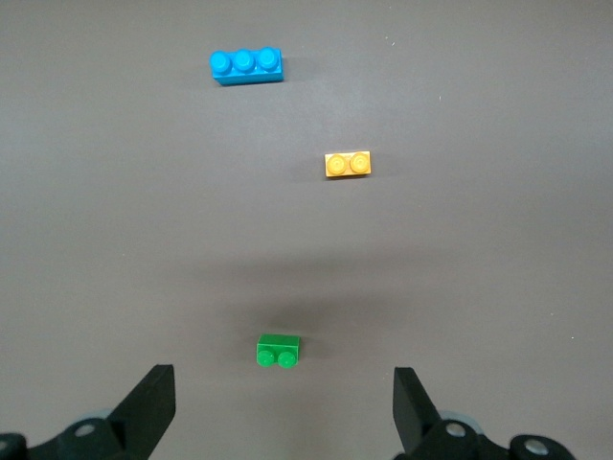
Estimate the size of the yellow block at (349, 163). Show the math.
Real size ≈ 6.1 cm
Edges: (326, 165), (370, 162)
Apparent size = √((370 − 326)² + (165 − 162)²) = 44 px
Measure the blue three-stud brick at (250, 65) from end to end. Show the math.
Real size ≈ 9.4 cm
Edges: (211, 69), (282, 63)
Apparent size = √((282 − 211)² + (69 − 63)²) = 71 px
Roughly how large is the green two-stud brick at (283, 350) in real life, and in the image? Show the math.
Real size ≈ 6.3 cm
Edges: (256, 350), (298, 351)
Apparent size = √((298 − 256)² + (351 − 350)²) = 42 px
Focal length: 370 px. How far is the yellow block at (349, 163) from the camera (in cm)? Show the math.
Distance = focal length × real size / apparent size = 370 × 6.1 / 44 = 51.3 cm
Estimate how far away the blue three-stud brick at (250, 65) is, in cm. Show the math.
Distance = focal length × real size / apparent size = 370 × 9.4 / 71 = 49.0 cm
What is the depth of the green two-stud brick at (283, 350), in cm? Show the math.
Distance = focal length × real size / apparent size = 370 × 6.3 / 42 = 55.5 cm
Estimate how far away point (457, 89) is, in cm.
53.4
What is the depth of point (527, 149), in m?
0.545
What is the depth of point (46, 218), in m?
0.578
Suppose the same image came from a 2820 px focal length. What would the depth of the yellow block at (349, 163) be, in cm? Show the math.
Distance = focal length × real size / apparent size = 2820 × 6.1 / 44 = 391.0 cm
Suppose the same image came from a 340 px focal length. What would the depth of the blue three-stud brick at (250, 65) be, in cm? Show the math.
Distance = focal length × real size / apparent size = 340 × 9.4 / 71 = 45.0 cm
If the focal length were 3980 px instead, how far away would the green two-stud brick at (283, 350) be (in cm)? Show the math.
Distance = focal length × real size / apparent size = 3980 × 6.3 / 42 = 597.0 cm
